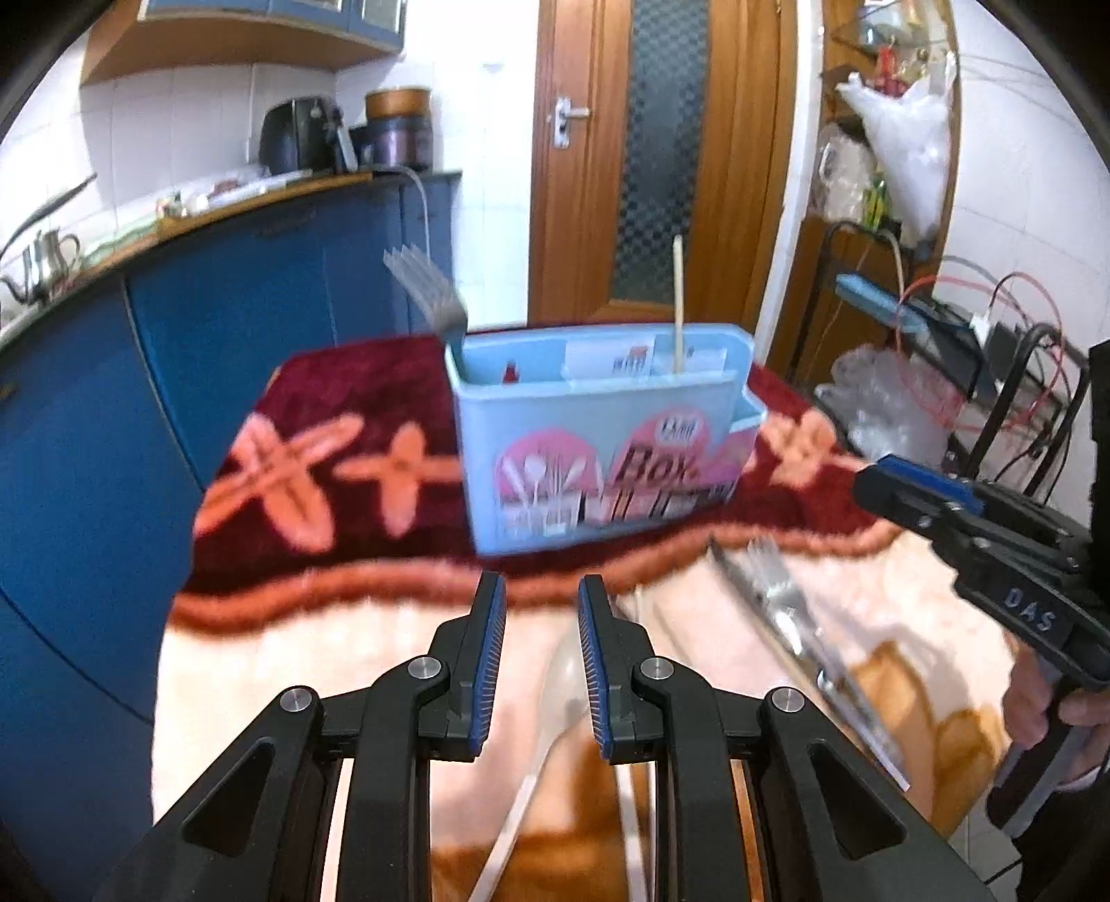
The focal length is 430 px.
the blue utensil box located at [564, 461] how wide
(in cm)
roughly 12.5 centimeters
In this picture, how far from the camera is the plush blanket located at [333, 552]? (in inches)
roughly 9.3 inches
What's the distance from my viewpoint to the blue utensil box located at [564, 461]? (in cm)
roughly 21.1 centimeters
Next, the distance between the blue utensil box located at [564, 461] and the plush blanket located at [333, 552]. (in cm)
roughly 15.0 centimeters
